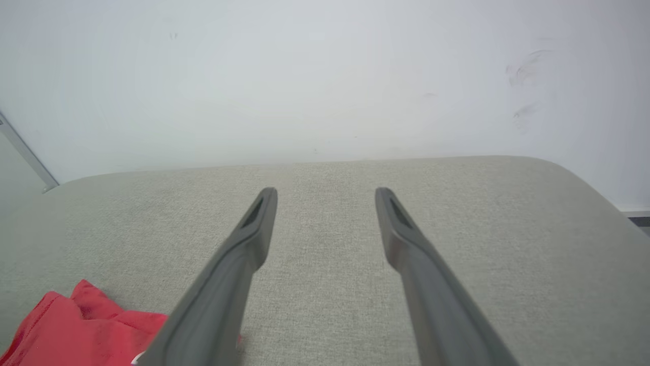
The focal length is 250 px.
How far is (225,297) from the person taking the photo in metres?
0.064

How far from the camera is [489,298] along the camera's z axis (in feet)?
0.744

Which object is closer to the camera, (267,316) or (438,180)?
(267,316)

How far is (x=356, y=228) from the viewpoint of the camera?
0.316 metres

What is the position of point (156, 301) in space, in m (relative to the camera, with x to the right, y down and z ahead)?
(-0.182, 0.131, 0.262)

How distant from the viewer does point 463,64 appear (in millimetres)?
490

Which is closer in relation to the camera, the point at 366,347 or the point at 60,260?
the point at 366,347

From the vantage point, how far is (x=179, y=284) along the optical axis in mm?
276

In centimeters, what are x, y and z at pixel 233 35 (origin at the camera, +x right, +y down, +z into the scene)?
(-19.2, -30.8, 52.2)

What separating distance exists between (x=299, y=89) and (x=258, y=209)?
0.522m

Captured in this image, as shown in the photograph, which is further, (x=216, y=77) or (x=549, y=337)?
(x=216, y=77)

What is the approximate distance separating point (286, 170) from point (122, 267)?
279 mm

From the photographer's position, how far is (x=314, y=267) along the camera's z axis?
0.275 meters

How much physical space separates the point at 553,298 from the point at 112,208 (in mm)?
625

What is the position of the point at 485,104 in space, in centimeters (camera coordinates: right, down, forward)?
(34.5, -16.2, 52.5)

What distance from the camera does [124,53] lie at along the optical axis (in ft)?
1.882

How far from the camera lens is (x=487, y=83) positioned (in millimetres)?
501

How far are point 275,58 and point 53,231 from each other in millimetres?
514

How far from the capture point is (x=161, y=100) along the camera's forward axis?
0.630 metres

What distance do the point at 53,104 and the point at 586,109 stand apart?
136.2 centimetres

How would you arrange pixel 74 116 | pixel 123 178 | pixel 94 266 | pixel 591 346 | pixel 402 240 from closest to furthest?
pixel 402 240 < pixel 591 346 < pixel 94 266 < pixel 123 178 < pixel 74 116

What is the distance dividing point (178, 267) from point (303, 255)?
0.154 m

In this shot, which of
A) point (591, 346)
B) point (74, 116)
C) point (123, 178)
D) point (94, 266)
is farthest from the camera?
point (74, 116)
